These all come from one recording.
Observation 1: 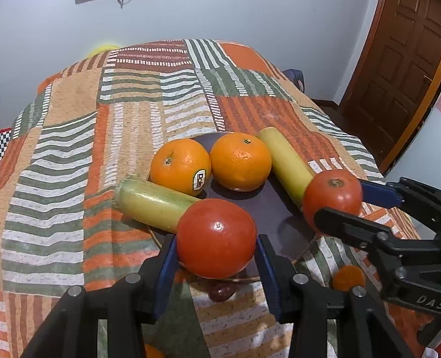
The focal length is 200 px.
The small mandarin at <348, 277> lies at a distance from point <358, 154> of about 0.27 m.
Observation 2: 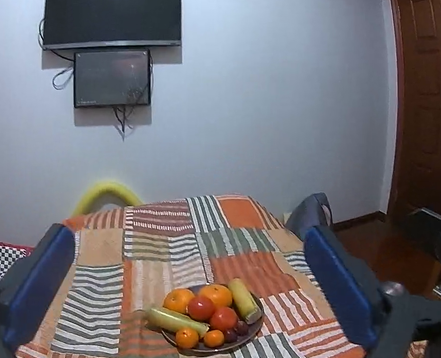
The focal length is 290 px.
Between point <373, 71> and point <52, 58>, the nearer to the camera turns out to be point <52, 58>.
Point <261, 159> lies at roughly 1.77 m from the camera.
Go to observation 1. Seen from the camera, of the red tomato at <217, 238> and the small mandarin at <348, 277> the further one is the small mandarin.
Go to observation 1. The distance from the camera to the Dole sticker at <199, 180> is 0.19 m.
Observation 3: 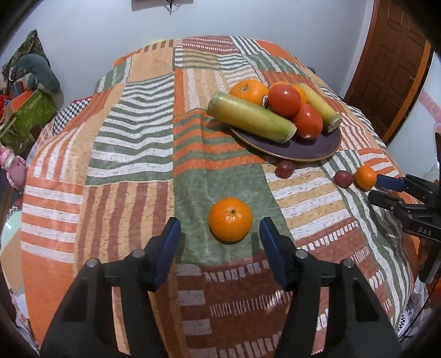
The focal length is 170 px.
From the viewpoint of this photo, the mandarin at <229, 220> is 0.13 m away.
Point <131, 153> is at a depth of 0.21 m.
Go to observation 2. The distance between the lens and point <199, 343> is 0.45 m.
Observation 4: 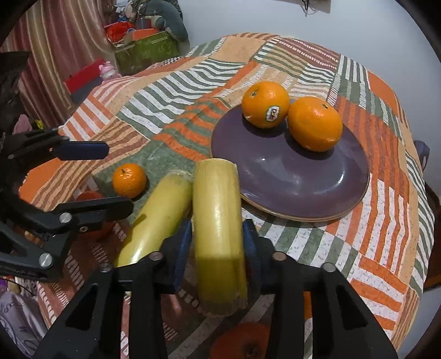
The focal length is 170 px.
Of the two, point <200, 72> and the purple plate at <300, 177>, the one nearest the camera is the purple plate at <300, 177>.
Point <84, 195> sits 0.13 m from the camera.
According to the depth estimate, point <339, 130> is 0.14 m from the camera.
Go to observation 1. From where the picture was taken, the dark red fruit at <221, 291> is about 0.15 m away.
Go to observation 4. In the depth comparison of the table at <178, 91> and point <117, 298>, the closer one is point <117, 298>.
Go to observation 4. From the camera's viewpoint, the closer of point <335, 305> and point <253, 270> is point <335, 305>.
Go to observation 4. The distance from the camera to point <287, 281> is 0.06 m.
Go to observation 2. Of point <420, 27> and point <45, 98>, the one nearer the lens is point <45, 98>.
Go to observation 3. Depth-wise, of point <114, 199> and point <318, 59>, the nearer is point <114, 199>.
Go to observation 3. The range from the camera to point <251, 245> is 0.14 m.
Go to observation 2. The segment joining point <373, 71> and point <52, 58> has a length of 2.20 m.
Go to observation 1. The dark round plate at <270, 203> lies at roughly 0.22 m from the camera.
